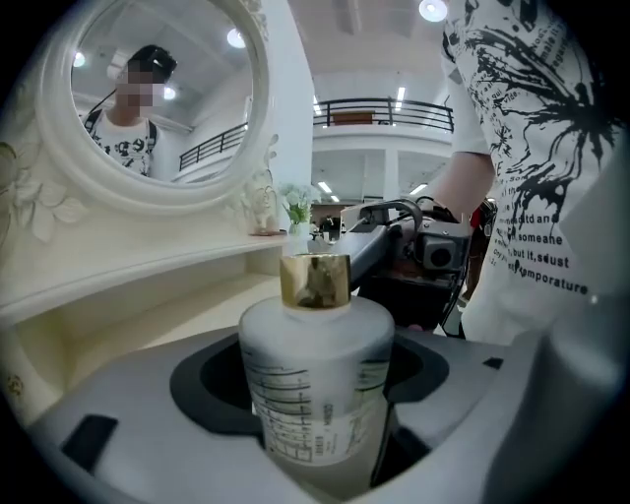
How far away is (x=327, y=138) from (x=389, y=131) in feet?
4.028

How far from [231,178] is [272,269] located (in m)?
0.223

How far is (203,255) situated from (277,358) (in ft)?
0.459

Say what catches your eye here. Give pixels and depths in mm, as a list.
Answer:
- bottle (317, 385): 59 mm

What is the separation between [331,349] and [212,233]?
11.75 inches

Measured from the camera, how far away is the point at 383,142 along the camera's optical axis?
2.318 metres

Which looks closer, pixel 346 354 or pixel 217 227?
pixel 346 354

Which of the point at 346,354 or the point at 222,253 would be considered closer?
the point at 346,354

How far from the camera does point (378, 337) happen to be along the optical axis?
2.84 inches

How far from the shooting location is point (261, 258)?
34.7 cm

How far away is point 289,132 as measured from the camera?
0.525 meters

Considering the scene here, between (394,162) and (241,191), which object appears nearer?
(241,191)

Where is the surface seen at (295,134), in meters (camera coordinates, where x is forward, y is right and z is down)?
(0.600, -0.097, -0.557)

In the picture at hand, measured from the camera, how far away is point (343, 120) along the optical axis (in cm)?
260.2

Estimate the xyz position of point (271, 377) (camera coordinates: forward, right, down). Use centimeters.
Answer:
(6.2, -2.3, 6.7)

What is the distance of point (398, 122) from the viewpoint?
2.400 meters

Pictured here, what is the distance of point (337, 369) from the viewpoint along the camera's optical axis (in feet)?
0.199

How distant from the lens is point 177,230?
7.18 inches
